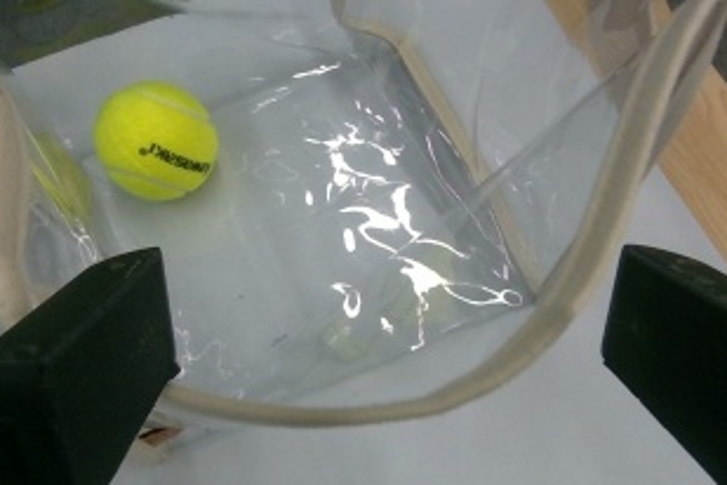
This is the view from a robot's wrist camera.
Question: is the ball over 1.6 inches wide
Answer: yes

Question: Compute the depth of the ball in camera coordinates. Reply in plain English.
Answer: It's about 11.1 inches away.

